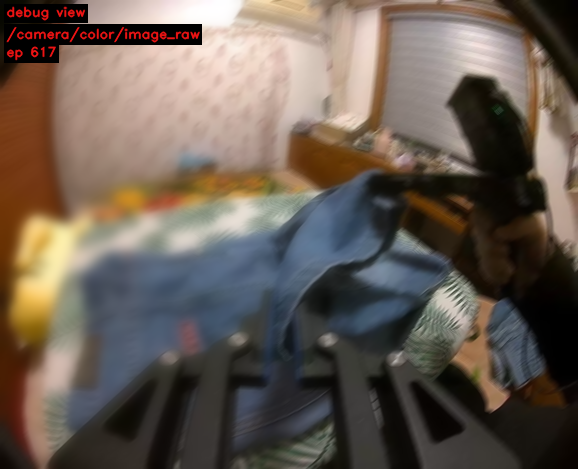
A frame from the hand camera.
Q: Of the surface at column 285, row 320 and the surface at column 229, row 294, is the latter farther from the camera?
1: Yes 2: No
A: 1
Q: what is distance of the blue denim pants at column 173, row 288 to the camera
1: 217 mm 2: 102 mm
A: 1
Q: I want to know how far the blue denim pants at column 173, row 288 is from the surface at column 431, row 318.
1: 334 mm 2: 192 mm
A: 1
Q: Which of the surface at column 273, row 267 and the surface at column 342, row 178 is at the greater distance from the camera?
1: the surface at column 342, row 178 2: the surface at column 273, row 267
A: 1
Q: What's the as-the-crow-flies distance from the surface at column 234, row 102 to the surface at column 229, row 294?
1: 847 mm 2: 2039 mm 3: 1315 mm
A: 2
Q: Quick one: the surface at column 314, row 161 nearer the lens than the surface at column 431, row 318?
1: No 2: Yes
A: 1
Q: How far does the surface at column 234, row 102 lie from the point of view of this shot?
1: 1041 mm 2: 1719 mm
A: 2
